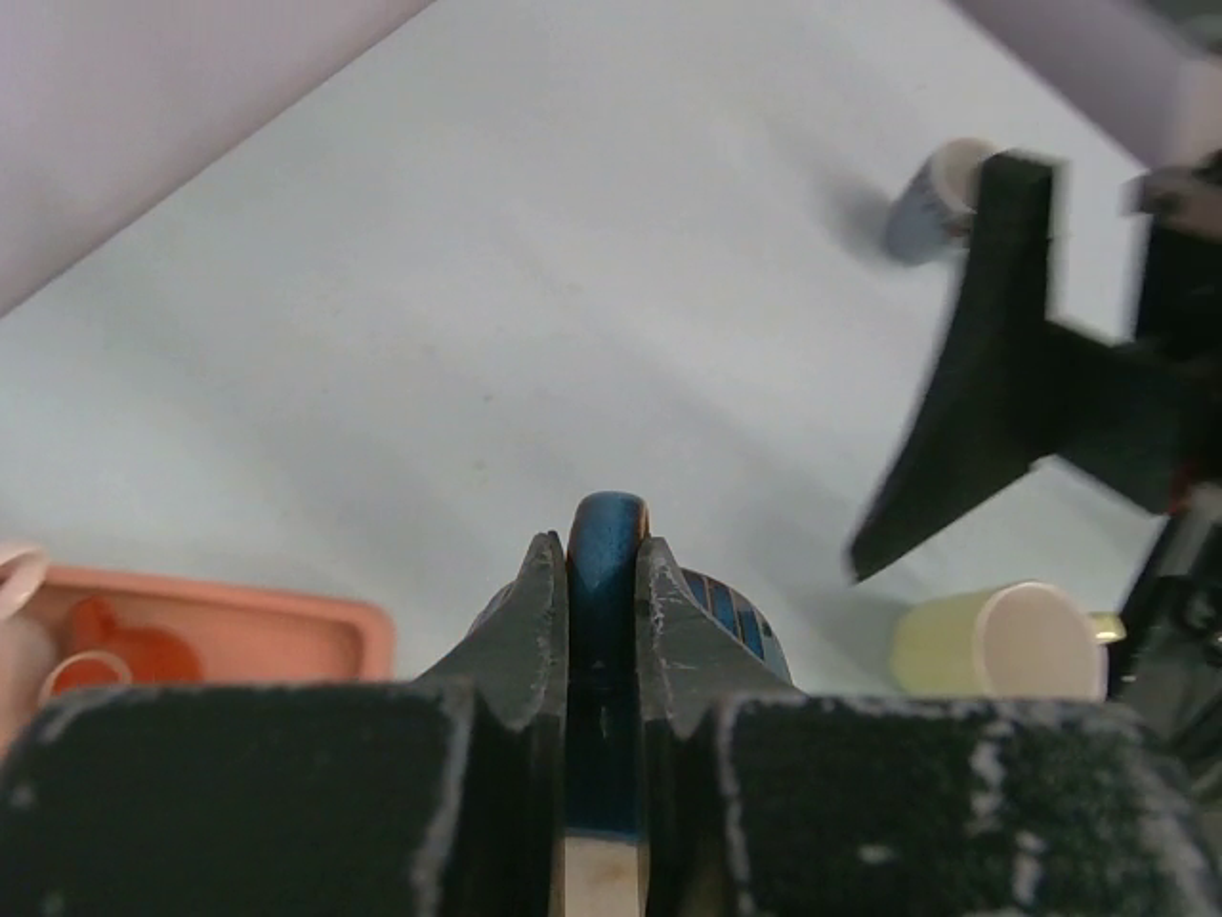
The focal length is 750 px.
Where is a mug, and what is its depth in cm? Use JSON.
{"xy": [1012, 640], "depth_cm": 40.7}
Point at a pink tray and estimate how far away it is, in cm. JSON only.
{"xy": [252, 635], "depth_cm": 42.1}
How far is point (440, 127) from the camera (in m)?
0.55
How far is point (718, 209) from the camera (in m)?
0.57
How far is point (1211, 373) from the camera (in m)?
0.18
